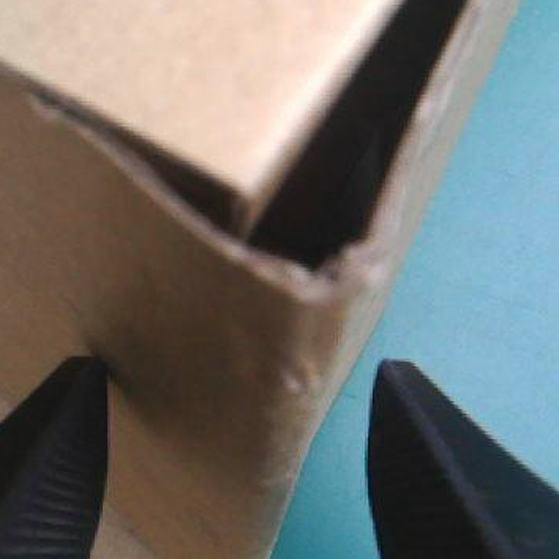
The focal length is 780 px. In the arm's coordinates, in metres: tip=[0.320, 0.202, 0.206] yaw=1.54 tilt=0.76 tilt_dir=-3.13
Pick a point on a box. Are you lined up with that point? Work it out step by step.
Box: at (149, 106)
Spot straight below the gripper: (239, 413)
Gap right in the picture: about -0.008 m
Gap up in the picture: about 0.021 m
Picture right, in the arm's axes = (cos(yaw), sin(yaw)) = (cos(1.54), sin(1.54)) = (0.031, 1.000)
Picture up, in the arm's axes = (-sin(yaw), cos(yaw)) = (-1.000, 0.031)
Move = gap right * picture right + gap up * picture up = -0.008 * (0.031, 1.000) + 0.021 * (-1.000, 0.031) = (-0.021, -0.007) m
Target = tip + move = (0.320, 0.202) + (-0.021, -0.007) = (0.299, 0.195) m
Distance to move = sqrt((-0.021)^2 + (-0.007)^2) = 0.022 m
Lined up (within 0.02 m)? 0.022 >= 0.02, so no
